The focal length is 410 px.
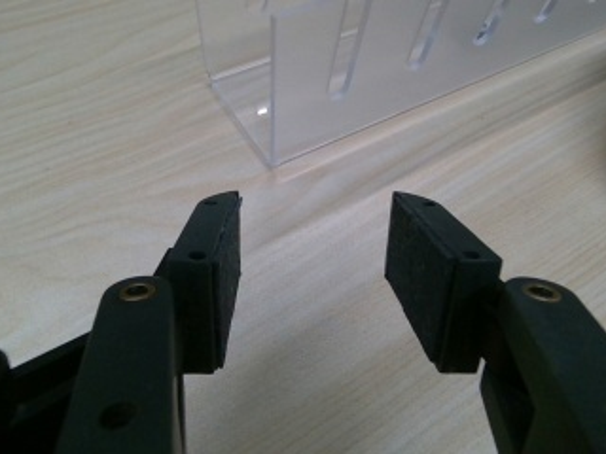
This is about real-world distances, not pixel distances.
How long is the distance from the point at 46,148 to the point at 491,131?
200mm

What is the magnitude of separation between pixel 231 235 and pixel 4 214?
111 millimetres

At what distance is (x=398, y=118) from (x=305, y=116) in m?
0.058

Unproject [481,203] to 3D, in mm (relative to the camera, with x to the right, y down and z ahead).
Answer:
(73, -10, 172)

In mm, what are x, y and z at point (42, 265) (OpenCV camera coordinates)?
(-93, 14, 143)

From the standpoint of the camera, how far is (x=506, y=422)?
70 millimetres

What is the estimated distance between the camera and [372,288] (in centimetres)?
14.8

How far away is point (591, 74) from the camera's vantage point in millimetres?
224

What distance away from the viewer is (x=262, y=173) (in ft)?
0.564

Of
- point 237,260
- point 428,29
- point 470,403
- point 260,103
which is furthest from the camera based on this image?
point 260,103

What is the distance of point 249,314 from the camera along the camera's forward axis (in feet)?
0.457

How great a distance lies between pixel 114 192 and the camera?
16.2 centimetres

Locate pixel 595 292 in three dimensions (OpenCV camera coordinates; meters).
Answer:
(0.107, 0.024, 0.153)

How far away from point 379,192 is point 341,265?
39 mm

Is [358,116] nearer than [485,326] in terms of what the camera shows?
No

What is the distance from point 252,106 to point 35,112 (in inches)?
3.90

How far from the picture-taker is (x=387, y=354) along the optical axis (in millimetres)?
135

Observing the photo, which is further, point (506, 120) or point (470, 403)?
point (506, 120)

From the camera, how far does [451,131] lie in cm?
19.3

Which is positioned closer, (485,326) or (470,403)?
(485,326)

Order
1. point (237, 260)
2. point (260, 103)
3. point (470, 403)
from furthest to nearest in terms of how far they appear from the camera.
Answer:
point (260, 103) → point (470, 403) → point (237, 260)

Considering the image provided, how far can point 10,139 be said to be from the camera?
0.172 metres
